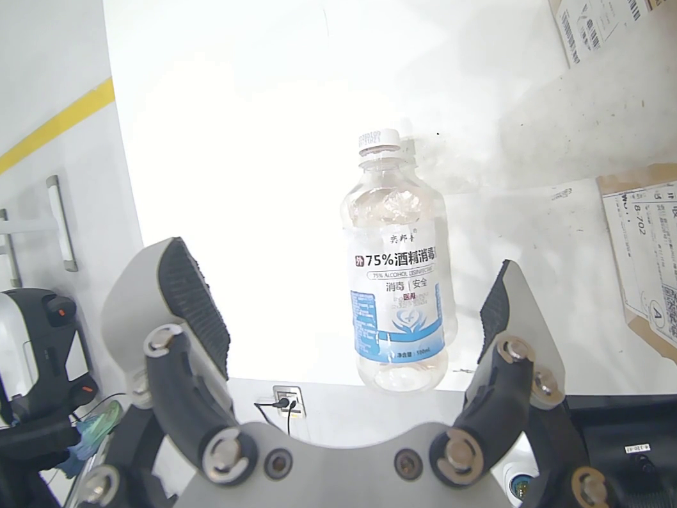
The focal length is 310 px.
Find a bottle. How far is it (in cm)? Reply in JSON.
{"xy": [405, 323], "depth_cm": 19.4}
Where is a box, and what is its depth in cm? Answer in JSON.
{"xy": [675, 251], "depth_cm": 13.2}
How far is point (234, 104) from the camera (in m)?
0.289
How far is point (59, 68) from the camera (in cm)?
127.6
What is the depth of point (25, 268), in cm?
160.4
